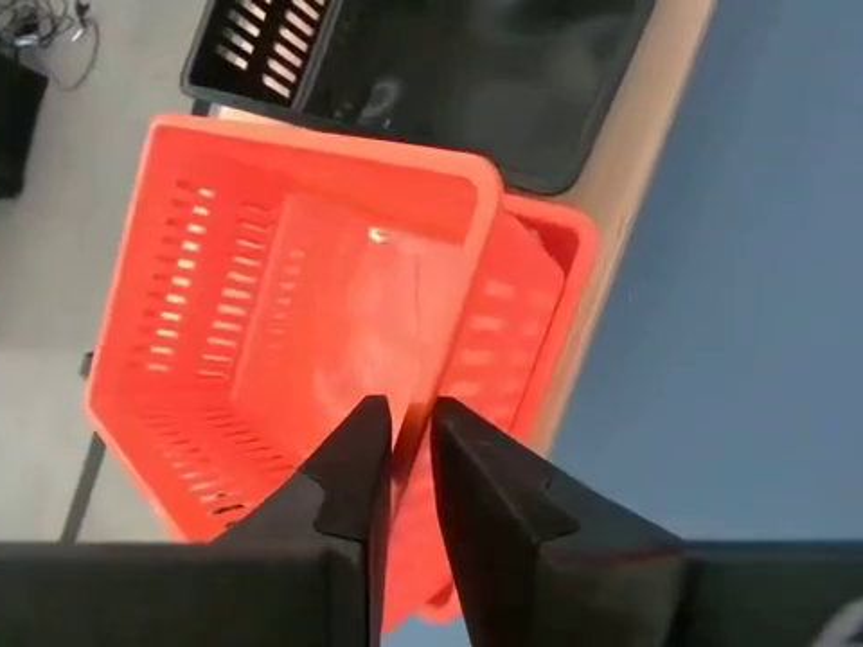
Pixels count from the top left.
Q: Operator check: the black basket at x=484, y=78 left or right of TCP?
A: right
Q: Operator check: the red basket at x=340, y=272 left or right of TCP?
A: left
Q: Which way in the onboard image, up or down, gets the tool pointing at the black basket at x=484, y=78?
A: up
Q: From where this photo was taken, how far away is the red basket at x=340, y=272, in millimetres? No need to be exact.
A: 213
Q: How far to go forward till I'm level with the black basket at x=484, y=78, in millimetres? No need to be exact.
A: 155
